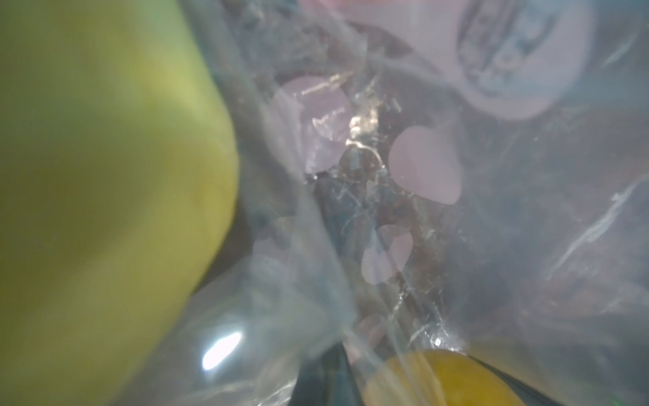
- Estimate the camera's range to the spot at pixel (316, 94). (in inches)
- About 2.4 in
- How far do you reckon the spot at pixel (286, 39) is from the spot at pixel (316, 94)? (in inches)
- About 0.5 in
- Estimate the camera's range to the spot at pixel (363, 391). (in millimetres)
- About 91 mm
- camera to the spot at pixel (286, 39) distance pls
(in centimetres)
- About 5.6 cm
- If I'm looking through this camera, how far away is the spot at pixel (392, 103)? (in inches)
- About 2.6 in
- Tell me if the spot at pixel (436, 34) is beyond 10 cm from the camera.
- Nope
